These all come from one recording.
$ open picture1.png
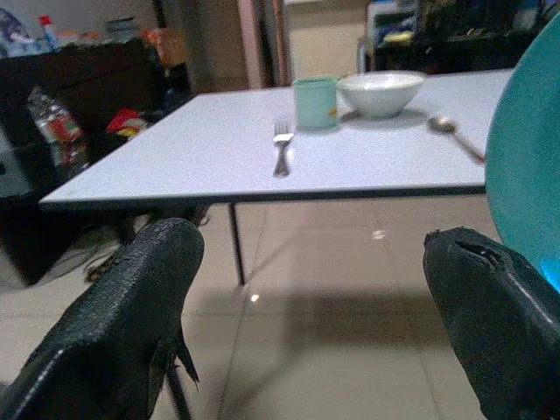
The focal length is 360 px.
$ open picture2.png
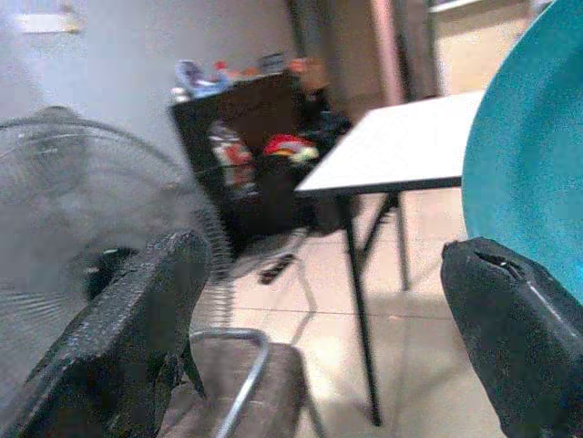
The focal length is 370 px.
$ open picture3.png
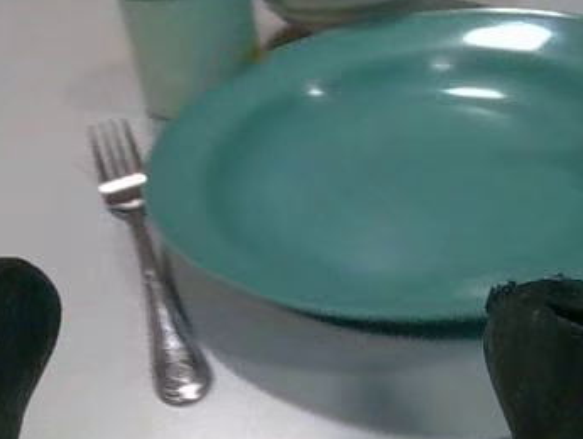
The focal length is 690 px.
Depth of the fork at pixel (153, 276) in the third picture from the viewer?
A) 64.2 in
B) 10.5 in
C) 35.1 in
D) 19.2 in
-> B
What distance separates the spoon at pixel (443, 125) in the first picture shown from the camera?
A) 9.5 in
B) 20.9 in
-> B
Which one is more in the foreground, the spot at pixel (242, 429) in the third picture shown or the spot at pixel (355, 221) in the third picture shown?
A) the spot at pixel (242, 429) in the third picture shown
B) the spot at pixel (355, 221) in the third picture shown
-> A
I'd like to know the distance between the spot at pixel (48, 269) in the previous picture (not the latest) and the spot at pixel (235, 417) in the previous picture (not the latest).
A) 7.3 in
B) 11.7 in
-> B
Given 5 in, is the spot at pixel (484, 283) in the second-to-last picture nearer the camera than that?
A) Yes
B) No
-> A
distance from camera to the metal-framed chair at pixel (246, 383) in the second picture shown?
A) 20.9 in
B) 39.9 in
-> A
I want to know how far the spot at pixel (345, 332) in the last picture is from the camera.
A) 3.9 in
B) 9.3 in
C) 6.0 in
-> B
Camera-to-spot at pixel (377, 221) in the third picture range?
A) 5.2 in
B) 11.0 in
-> B
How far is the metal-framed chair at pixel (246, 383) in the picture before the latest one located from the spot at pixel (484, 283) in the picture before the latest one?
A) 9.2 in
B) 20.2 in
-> B
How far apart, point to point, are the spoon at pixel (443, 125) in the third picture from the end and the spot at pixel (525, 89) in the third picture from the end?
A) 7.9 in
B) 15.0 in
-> B
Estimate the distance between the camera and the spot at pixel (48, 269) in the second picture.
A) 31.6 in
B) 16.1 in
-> B
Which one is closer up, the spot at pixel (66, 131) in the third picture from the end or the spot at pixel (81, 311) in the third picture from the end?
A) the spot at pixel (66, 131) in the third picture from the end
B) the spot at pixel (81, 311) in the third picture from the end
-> B
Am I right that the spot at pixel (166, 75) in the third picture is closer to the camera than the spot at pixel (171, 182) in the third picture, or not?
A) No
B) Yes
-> A
